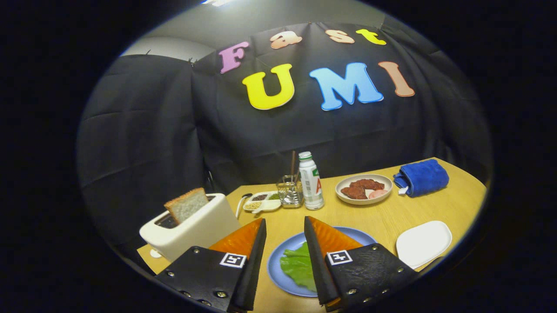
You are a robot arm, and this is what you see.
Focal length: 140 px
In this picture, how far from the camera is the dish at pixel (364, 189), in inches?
~17.3 inches
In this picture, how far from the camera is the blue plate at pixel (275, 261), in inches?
~8.5 inches
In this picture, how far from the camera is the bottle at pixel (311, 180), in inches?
~16.3 inches
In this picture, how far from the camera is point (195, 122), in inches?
~37.0 inches
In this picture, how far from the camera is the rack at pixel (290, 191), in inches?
~19.9 inches
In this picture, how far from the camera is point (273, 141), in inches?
~31.7 inches
